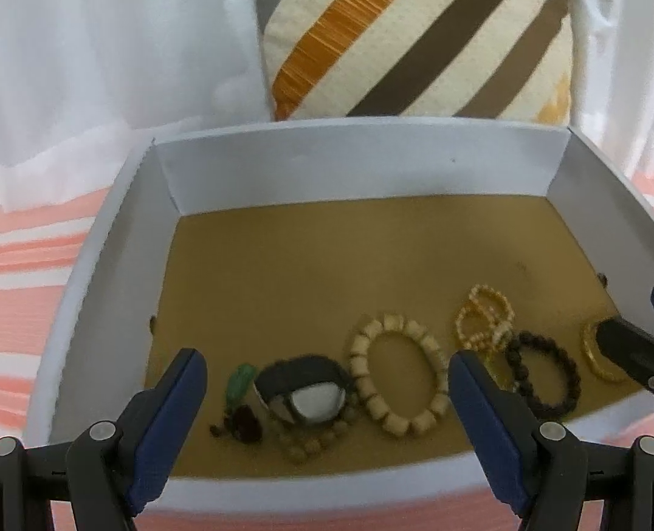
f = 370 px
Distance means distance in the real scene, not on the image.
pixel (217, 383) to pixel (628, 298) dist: 0.38 m
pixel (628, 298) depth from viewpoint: 0.28 m
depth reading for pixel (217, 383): 0.26 m
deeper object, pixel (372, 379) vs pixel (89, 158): Pixel (89, 158)
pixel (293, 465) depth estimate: 0.22 m
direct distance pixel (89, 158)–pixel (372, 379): 0.42 m
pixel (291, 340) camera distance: 0.29 m
